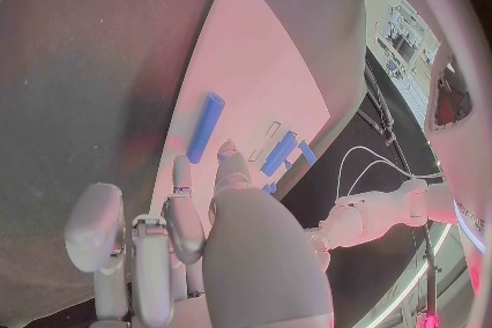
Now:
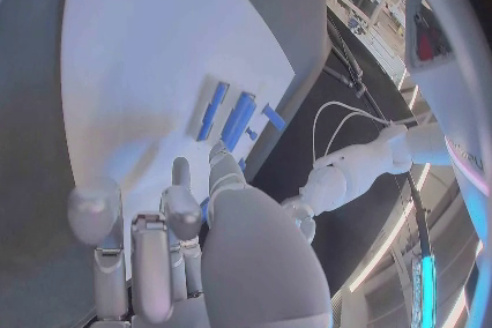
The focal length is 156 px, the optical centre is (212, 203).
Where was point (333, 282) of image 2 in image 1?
[339, 320]
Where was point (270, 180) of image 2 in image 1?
[295, 209]
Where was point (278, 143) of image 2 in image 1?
[306, 175]
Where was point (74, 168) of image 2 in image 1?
[165, 156]
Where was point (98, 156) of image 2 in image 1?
[184, 153]
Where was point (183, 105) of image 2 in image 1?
[246, 132]
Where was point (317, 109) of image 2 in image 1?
[346, 150]
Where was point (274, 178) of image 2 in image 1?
[297, 207]
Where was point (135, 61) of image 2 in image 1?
[228, 97]
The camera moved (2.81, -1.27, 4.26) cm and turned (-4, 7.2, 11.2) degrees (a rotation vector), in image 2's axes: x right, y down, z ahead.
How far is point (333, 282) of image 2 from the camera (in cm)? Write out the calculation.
Match in image 1: (339, 320)
Lens distortion: too large to triangulate
Depth ≈ 91.1 cm
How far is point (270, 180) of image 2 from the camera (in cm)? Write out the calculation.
Match in image 1: (295, 209)
Lens distortion: too large to triangulate
Depth ≈ 85.4 cm
